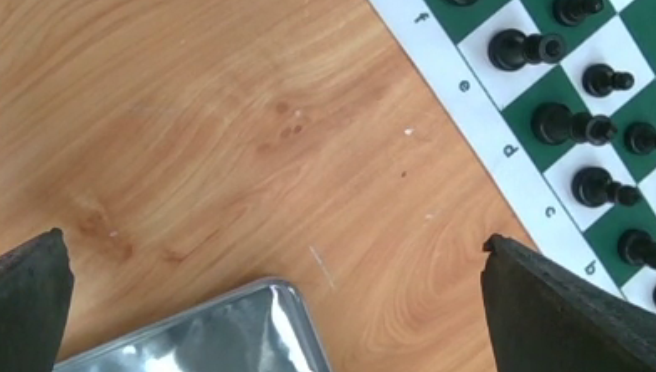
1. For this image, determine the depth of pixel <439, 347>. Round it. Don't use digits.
thirty-five centimetres
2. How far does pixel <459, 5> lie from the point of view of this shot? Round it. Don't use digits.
thirty-two centimetres
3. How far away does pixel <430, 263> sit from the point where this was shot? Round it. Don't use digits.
thirty-four centimetres
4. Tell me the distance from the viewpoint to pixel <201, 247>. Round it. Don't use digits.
thirty-one centimetres
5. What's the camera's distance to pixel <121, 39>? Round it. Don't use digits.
twenty-eight centimetres
